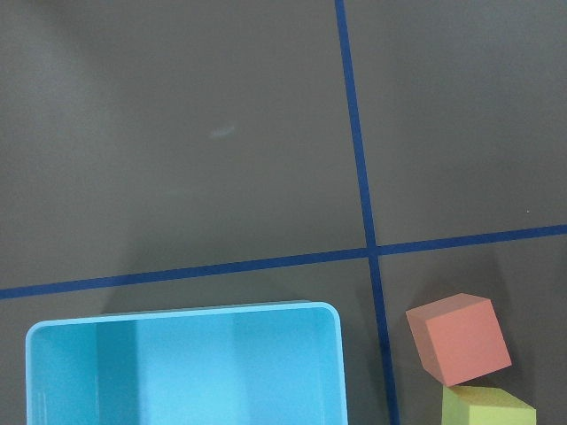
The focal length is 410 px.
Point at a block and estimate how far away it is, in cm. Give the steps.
Pixel: (455, 329)
Opposite edges: (418, 352), (499, 325)
Size in the image = √((499 − 418)² + (352 − 325)²) = 85 px
True size ≈ 7.9 cm
Distance from the camera = focal length × true size / size in the image = 410 × 7.9 / 85 = 38.1 cm
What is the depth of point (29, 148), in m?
0.429
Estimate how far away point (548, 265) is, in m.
0.429
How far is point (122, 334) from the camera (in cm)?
41.1
